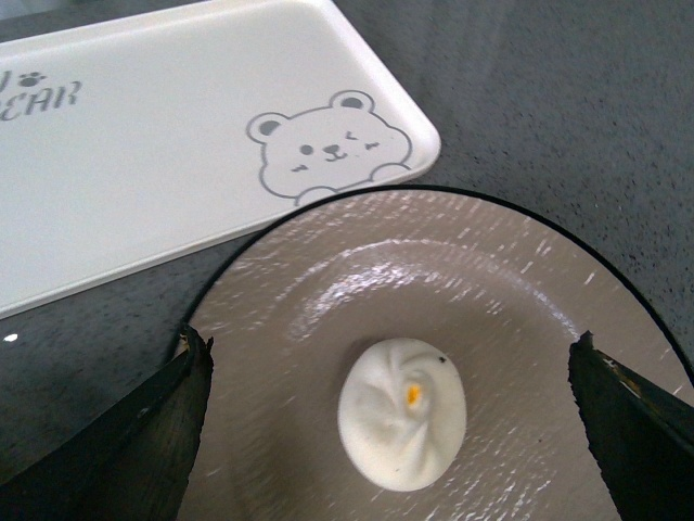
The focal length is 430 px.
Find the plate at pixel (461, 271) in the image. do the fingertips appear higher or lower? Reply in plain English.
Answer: The fingertips are lower in the image.
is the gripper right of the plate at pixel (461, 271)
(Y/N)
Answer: N.
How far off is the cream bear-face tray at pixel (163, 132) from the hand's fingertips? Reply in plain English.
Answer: 296 mm in a straight line.
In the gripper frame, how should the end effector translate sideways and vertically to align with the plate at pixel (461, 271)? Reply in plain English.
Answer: Go 49 mm right and 42 mm down.
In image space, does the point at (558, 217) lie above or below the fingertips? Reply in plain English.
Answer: In the picture, the point at (558, 217) is above the fingertips.
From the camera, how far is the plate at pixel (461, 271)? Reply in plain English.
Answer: I'd say 219 mm.
